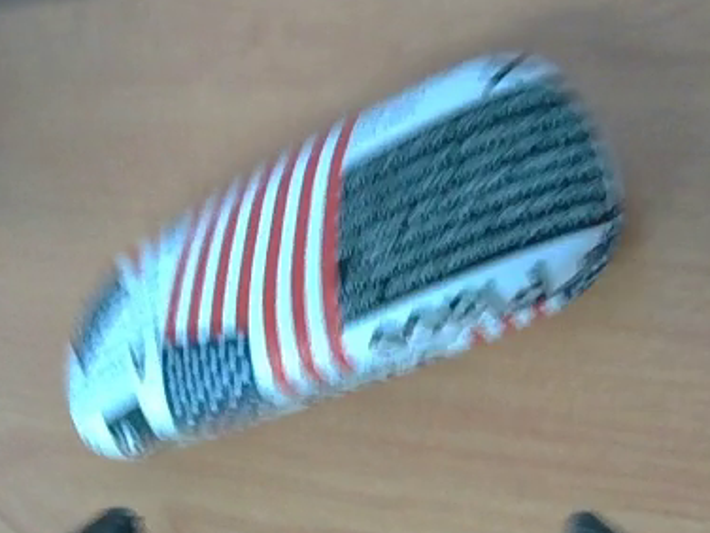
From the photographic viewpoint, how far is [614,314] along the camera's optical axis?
0.564ft

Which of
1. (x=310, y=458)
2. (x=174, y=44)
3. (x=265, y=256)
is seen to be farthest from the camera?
(x=174, y=44)

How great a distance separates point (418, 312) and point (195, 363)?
0.06 m

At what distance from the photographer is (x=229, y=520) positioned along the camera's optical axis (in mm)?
211

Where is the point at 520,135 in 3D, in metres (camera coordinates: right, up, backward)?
(0.035, 0.028, -0.159)

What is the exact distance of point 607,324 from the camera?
6.77 inches

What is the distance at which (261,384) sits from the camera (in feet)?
0.57

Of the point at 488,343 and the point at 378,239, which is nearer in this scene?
the point at 378,239

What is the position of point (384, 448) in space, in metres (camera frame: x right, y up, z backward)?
(0.008, -0.048, -0.192)

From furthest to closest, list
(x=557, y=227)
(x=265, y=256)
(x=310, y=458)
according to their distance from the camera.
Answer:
(x=310, y=458) > (x=265, y=256) > (x=557, y=227)

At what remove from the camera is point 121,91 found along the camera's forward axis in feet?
0.94

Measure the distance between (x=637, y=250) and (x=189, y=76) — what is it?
0.17 metres

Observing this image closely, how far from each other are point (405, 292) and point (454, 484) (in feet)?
0.18

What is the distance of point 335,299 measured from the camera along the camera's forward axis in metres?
0.17

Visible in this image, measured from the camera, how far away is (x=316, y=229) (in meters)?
0.17

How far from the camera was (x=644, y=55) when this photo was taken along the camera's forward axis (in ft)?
0.60

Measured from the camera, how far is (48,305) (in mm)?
277

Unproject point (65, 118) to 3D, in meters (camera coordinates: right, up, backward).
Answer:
(-0.119, 0.061, -0.301)

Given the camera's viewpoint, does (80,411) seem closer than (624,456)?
No

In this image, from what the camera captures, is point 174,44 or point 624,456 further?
point 174,44

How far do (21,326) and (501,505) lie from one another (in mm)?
199

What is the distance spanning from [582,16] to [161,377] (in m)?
0.14

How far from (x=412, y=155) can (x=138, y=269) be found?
8.9 centimetres
